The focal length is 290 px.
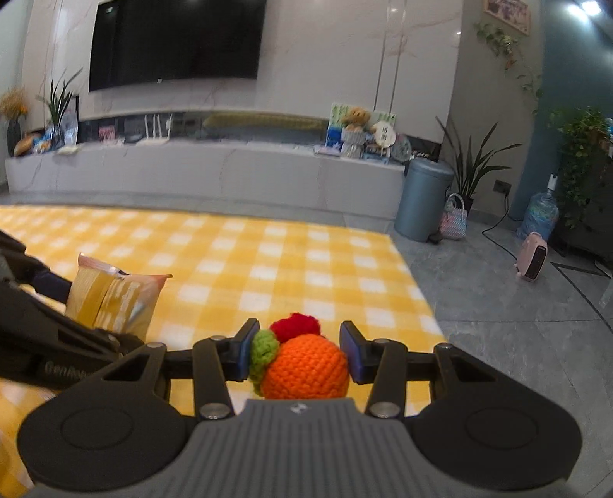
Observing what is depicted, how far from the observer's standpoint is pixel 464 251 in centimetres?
139.2

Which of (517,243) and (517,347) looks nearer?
(517,347)

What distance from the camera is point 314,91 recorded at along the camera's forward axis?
1.46 meters

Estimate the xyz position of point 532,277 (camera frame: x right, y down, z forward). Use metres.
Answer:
(1.218, 0.141, 1.188)

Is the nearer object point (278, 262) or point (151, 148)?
point (278, 262)

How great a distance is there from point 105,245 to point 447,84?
73.08 inches

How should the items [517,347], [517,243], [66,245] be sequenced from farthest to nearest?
[517,243] > [517,347] > [66,245]

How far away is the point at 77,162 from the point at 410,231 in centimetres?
205.4

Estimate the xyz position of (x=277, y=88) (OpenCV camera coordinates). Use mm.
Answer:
(-161, -911, 1446)

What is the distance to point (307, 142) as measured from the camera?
5.309ft

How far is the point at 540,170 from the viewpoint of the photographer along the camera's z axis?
5.215 ft

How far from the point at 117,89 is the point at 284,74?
1.11 meters

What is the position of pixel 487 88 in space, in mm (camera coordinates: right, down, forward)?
(1172, -1048, 1374)

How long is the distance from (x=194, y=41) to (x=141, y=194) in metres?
0.94

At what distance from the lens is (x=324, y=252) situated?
37.8 cm

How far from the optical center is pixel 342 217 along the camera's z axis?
1.51 m

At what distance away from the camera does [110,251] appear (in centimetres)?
31.8

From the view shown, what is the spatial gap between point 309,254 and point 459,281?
1.01 m

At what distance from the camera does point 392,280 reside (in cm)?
34.3

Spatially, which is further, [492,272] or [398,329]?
[492,272]

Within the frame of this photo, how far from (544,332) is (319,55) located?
1774 mm

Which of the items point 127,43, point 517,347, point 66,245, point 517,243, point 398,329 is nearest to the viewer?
point 398,329

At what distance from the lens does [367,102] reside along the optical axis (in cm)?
148.3
